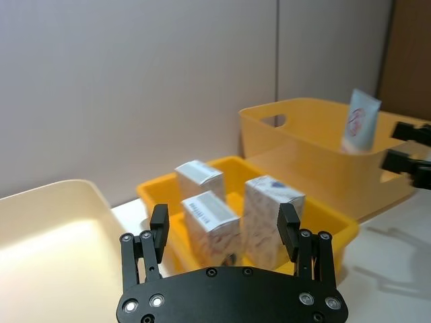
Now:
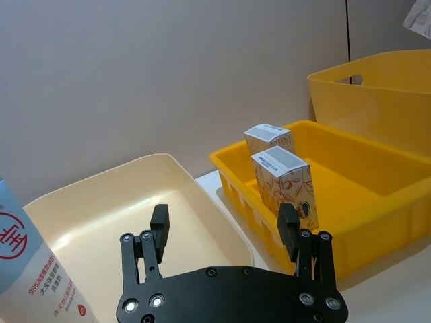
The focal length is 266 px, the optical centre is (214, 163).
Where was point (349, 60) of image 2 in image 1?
[275, 98]
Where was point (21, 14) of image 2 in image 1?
out of view
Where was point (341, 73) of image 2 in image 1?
[267, 111]
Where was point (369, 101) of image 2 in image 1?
[291, 147]
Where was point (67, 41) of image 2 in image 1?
out of view
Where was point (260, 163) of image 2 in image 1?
[191, 212]
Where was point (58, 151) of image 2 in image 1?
out of view
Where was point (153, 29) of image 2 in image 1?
[83, 44]
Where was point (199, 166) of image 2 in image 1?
[123, 192]
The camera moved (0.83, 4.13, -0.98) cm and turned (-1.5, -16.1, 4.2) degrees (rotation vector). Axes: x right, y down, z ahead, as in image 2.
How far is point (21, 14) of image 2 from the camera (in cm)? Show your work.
In image 1: out of view, so can't triangulate
Depth by eye ~ 34.8 cm
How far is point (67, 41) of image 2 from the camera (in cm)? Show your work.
In image 1: out of view, so can't triangulate
Depth by eye ~ 37.5 cm
